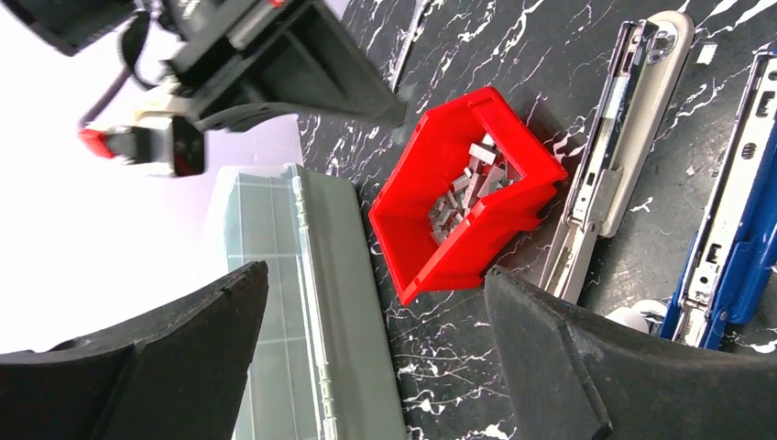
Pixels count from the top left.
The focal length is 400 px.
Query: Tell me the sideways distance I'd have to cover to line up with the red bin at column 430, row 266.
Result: Just about 0.045 m to the right.
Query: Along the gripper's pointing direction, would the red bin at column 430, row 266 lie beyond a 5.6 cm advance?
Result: Yes
